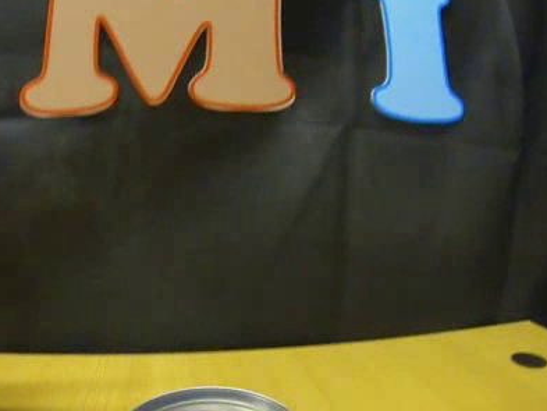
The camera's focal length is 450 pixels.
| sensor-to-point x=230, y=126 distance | 531 mm. |
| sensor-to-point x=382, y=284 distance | 606 mm. |
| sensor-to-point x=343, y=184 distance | 576 mm. |
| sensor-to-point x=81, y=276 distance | 501 mm. |
